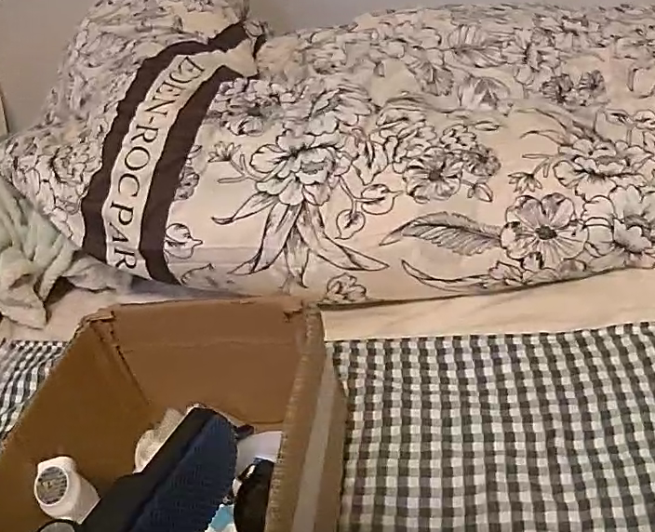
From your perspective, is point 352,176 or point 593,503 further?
point 352,176

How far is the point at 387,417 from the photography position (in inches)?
20.79

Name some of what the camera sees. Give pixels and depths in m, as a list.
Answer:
- cardboard box (212, 352): 0.503 m

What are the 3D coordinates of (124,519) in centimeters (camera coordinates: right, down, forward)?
(-3.4, 3.9, 8.2)

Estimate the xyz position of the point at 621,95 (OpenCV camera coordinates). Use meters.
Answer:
(0.398, -0.240, 0.693)

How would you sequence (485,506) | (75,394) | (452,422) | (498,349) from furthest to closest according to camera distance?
(498,349), (452,422), (75,394), (485,506)

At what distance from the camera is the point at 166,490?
0.296 ft

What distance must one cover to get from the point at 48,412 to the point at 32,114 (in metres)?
1.499

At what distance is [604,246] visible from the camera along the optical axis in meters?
0.607

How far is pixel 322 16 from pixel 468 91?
642 millimetres

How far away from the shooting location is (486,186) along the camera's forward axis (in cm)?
63.3

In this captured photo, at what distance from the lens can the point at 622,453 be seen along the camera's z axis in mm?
429

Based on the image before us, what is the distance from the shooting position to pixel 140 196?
67.1 centimetres

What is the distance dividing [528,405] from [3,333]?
73.8 cm

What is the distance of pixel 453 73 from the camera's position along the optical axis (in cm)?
77.5

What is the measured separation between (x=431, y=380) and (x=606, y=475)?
0.658 feet

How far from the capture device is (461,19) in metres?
0.814

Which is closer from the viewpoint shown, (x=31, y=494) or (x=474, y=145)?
(x=31, y=494)
